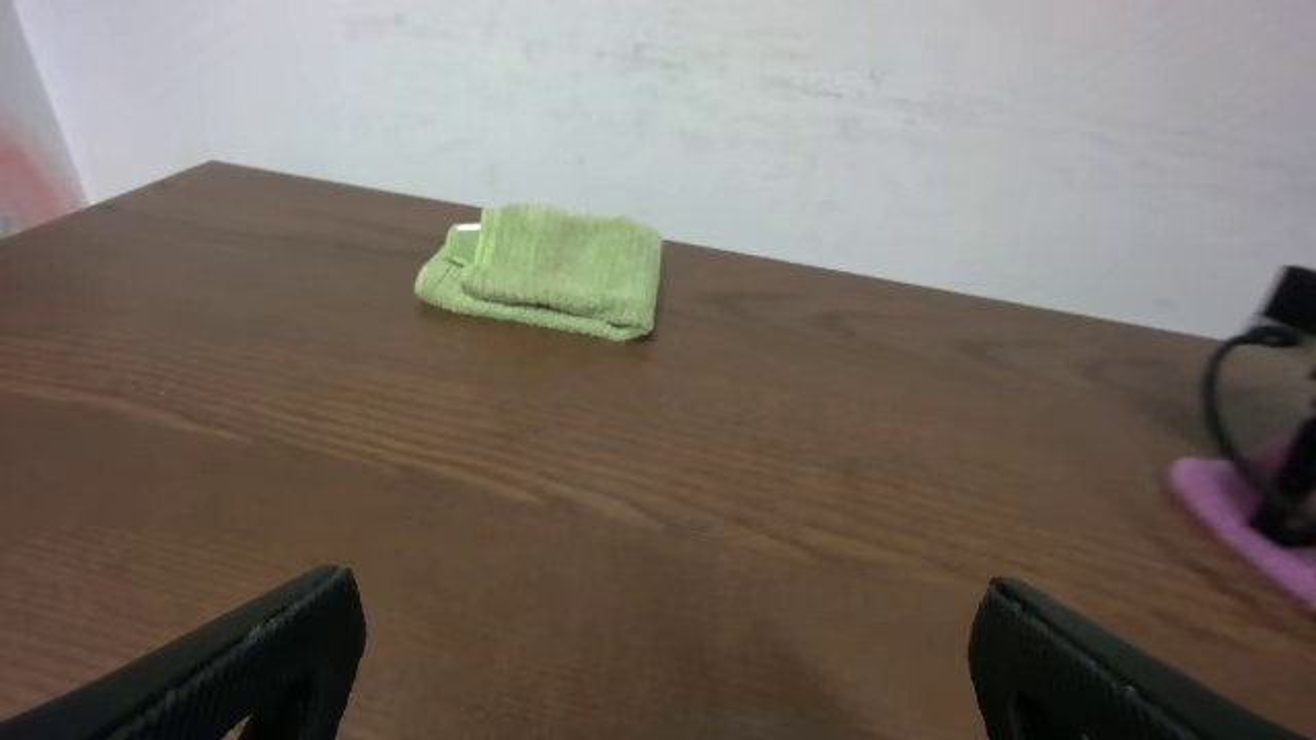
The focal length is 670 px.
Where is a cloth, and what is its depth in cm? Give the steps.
Position in the image: (556, 268)
Edge pixels: (443, 248), (657, 286)
Span in the image = sqrt((657 - 443)^2 + (286 - 248)^2) = 217 px
Real span: about 16.0 cm
Depth = focal length * real span / span in the image = 670 * 16.0 / 217 = 49.4 cm
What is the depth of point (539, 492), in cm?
33.6
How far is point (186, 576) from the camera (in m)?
0.273
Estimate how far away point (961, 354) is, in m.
0.508
